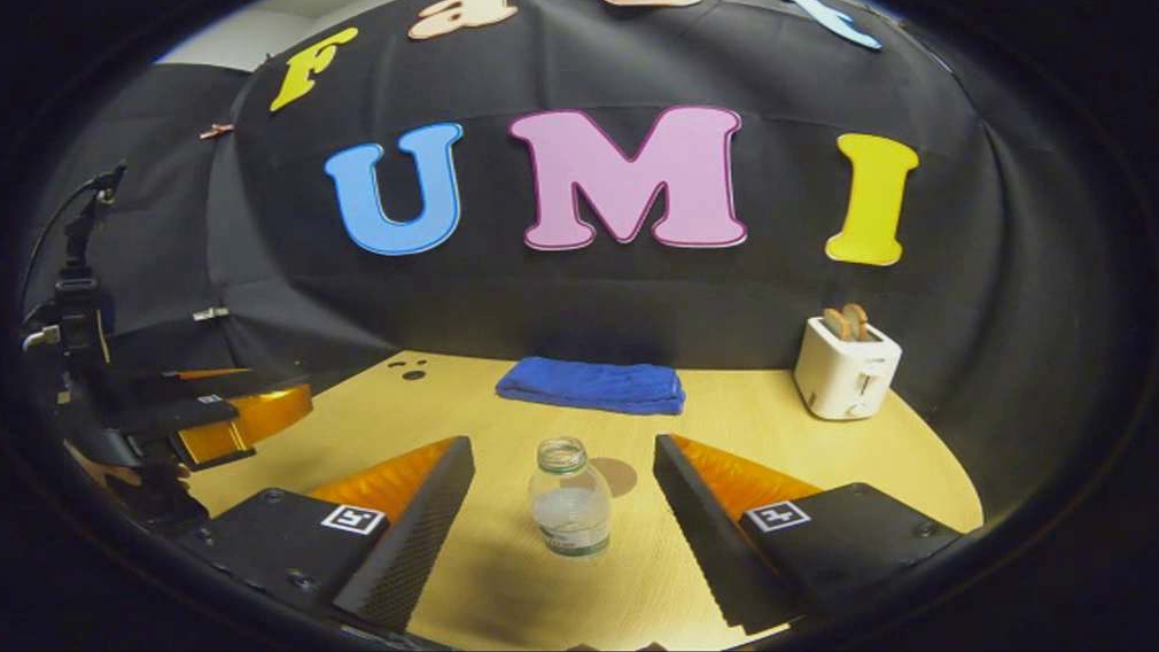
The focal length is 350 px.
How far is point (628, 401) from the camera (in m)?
0.622
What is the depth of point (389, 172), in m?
0.538
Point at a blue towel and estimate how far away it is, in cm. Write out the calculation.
Pixel: (638, 388)
Opposite edges: (501, 380), (683, 392)
Span in the image = √((683 − 501)² + (392 − 380)²) = 182 px
Physical span ≈ 37.1 cm
Distance = focal length × physical span / span in the image = 350 × 37.1 / 182 = 71.3 cm
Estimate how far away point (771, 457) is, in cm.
41.9
